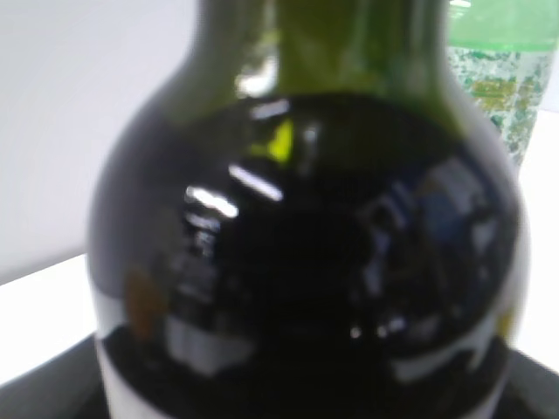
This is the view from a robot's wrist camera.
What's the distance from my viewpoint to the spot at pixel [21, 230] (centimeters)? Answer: 22.1
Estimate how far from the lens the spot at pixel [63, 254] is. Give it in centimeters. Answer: 24.0
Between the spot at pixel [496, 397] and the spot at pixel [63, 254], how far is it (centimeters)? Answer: 23.0
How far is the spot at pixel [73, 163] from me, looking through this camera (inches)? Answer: 9.5
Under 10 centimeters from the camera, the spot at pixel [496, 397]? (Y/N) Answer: Y
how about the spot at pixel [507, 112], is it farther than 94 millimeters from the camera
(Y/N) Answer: Y
